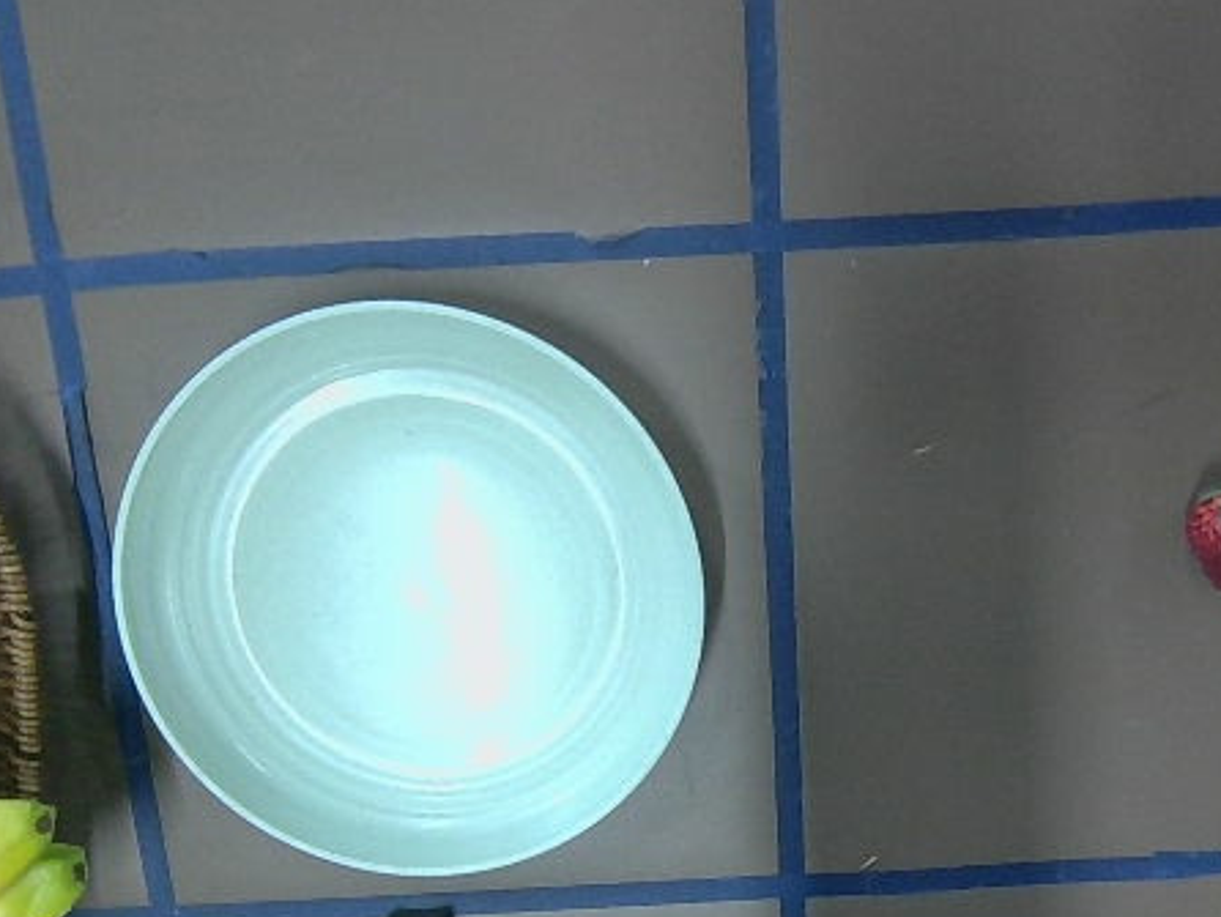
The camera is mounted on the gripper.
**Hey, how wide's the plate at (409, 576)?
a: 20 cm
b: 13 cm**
a: 20 cm

